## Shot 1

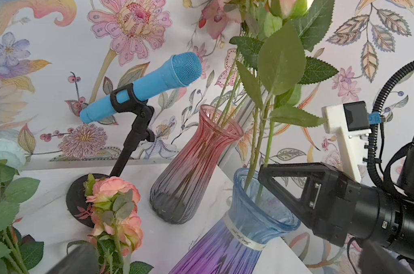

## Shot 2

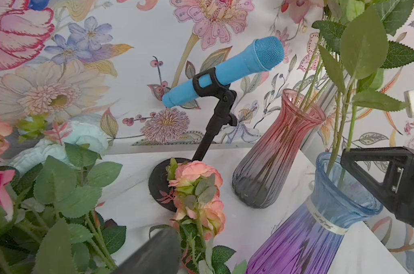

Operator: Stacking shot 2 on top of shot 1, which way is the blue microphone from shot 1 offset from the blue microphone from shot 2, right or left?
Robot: Left
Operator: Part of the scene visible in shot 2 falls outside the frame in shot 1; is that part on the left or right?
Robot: Left
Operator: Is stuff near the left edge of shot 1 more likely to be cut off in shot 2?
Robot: No
